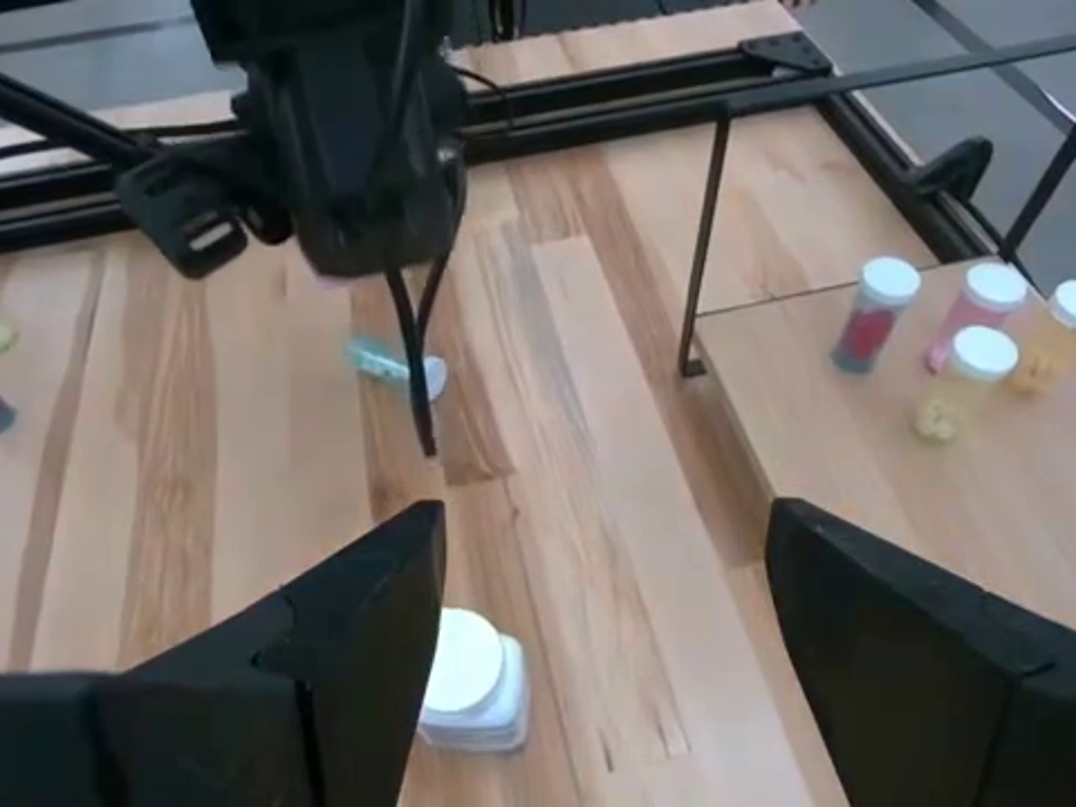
The camera depth at the pink bottle is thirty-four centimetres.
The distance separating the pink bottle near (994, 290) and the white cap near (985, 348) is roughly four centimetres.
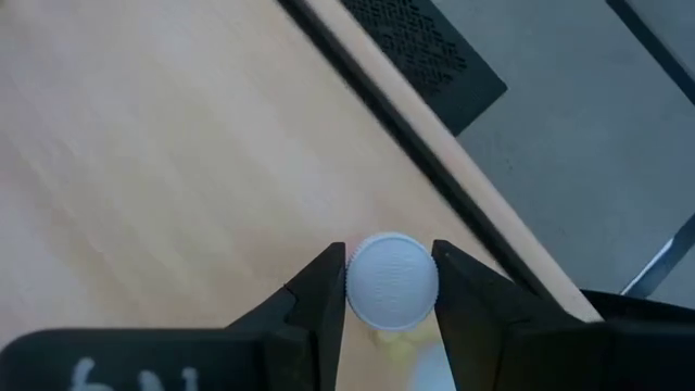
The camera depth at the white cap near (392, 278) is nine centimetres.
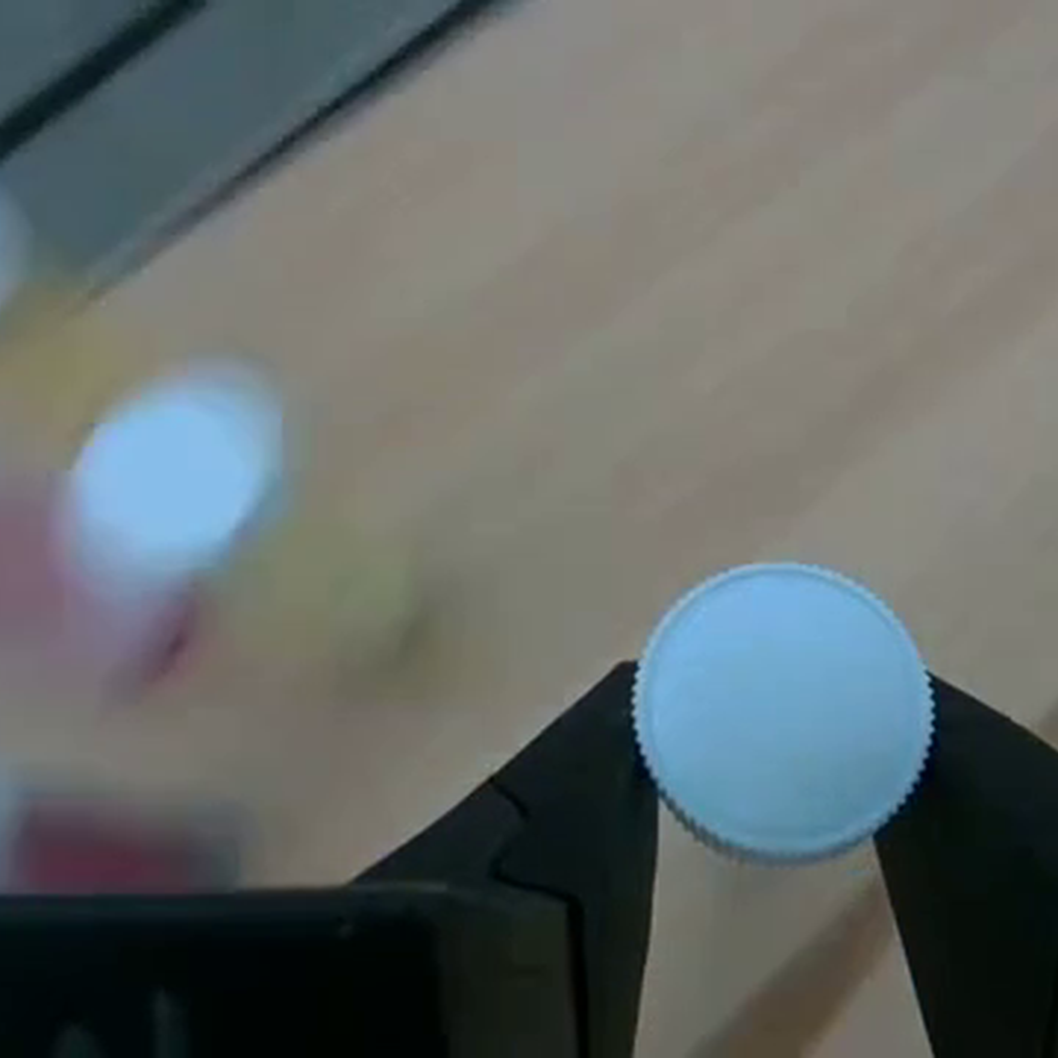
The camera depth at the white cap near (780, 689) is eight centimetres.
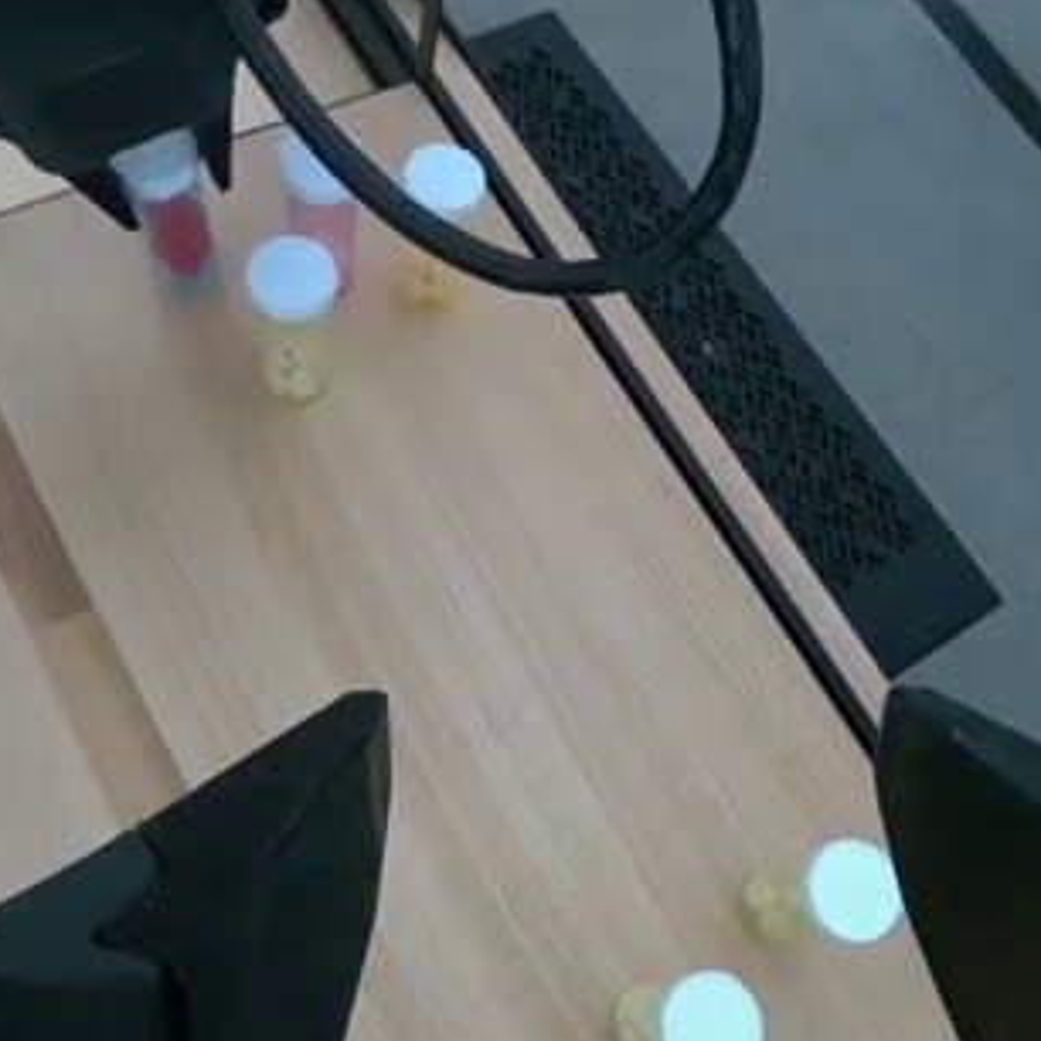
The camera depth at the pink bottle near (314, 209) is thirty-five centimetres.
